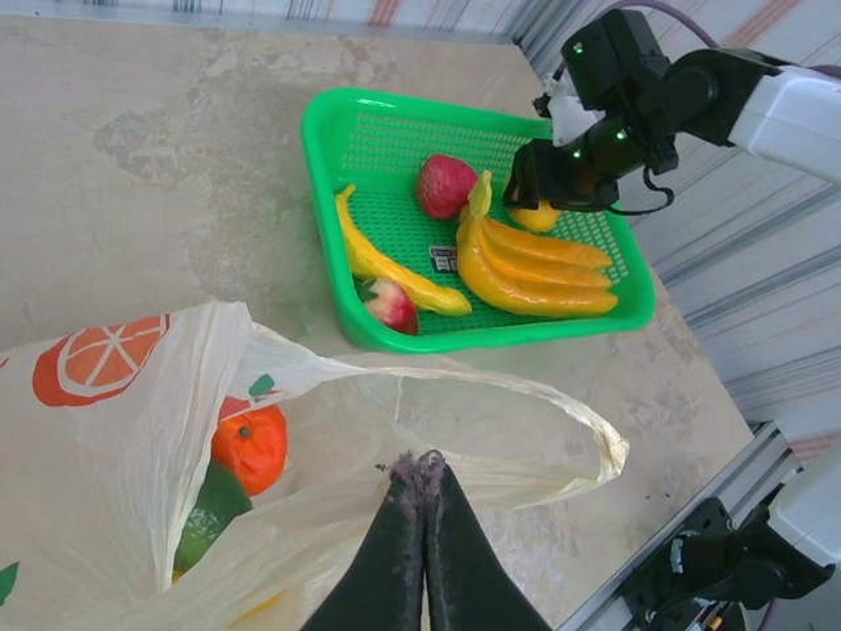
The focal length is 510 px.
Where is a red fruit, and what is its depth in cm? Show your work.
Location: (444, 183)
Edges: (431, 216), (455, 160)
Span in pixels = sqrt((455 - 431)^2 + (216 - 160)^2) = 61 px
Real span ≈ 6.6 cm
Distance = focal length * real span / span in pixels = 510 * 6.6 / 61 = 55.2 cm
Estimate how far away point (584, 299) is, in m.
0.546
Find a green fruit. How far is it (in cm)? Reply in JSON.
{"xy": [224, 500], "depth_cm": 29.9}
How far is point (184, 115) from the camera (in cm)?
50.1
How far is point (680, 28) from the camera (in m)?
0.705
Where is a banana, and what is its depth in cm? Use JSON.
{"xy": [369, 263], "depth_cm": 48.0}
